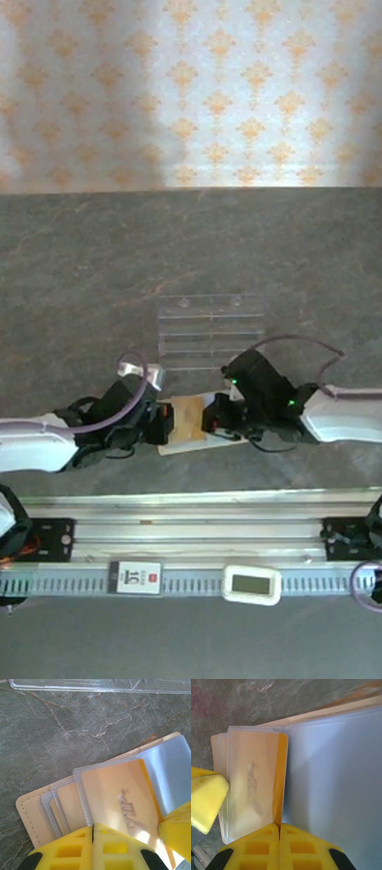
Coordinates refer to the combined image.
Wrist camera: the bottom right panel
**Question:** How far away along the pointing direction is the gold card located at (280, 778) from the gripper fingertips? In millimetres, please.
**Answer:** 10

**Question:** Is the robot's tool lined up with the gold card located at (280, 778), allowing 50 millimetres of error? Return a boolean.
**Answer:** true

